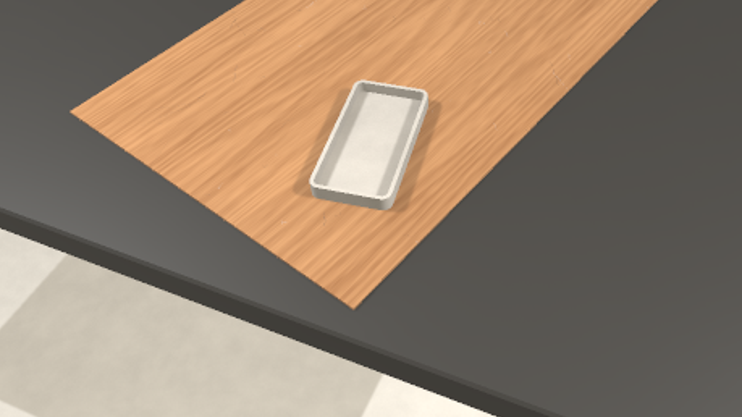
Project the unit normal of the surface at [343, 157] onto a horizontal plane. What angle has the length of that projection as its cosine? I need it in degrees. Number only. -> 90
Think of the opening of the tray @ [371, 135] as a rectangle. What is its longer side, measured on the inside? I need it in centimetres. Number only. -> 9.8
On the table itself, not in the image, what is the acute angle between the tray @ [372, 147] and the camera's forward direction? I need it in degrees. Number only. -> 22
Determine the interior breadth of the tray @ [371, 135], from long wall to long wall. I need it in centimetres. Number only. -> 4.8
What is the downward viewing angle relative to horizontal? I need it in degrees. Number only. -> 50
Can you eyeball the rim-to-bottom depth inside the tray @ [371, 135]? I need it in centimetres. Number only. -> 0.8
